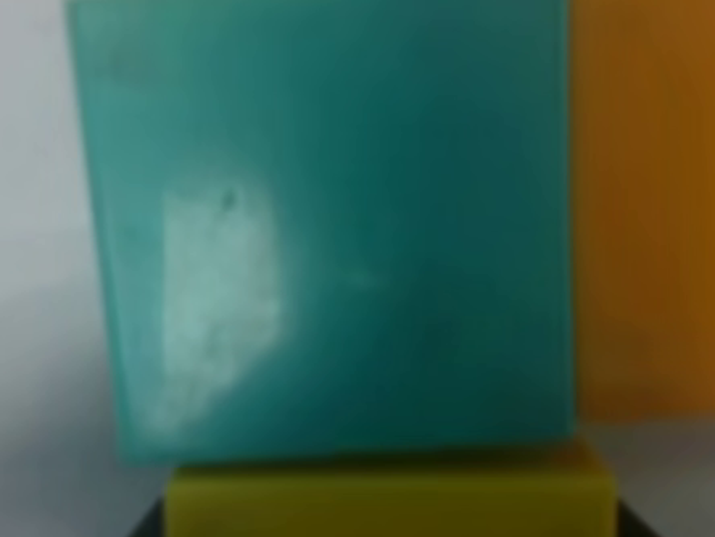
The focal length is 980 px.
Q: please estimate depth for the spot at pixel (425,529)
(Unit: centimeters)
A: Around 10.0 cm.
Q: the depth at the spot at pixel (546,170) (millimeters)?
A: 94 mm or so.
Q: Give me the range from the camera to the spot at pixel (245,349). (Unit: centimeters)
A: About 9.6 cm.
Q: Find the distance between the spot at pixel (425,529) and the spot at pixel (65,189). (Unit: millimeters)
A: That's roughly 60 mm.
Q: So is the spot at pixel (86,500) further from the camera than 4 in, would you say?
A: yes
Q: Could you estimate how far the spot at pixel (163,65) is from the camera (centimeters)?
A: Its depth is about 9.1 cm.
